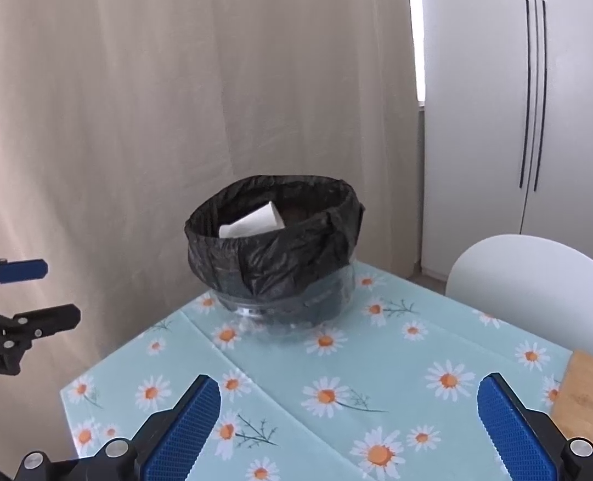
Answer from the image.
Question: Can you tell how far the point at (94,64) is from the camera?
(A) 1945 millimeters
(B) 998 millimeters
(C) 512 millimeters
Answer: C

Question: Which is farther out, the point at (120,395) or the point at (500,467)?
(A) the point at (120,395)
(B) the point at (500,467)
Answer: A

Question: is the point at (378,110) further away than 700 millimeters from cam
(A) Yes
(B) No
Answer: A

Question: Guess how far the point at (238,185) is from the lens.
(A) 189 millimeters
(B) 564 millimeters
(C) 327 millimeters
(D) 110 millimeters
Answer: B

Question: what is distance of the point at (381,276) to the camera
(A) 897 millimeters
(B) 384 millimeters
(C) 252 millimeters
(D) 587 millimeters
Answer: D

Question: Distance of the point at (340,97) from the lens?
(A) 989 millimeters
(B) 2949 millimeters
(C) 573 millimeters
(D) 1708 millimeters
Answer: A

